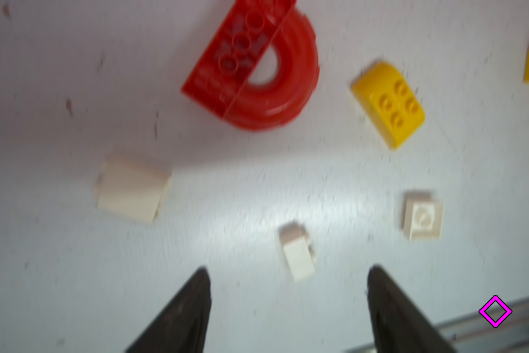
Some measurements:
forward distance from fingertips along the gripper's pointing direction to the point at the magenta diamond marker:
8.9 cm
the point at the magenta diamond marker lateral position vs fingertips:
right: 22.3 cm
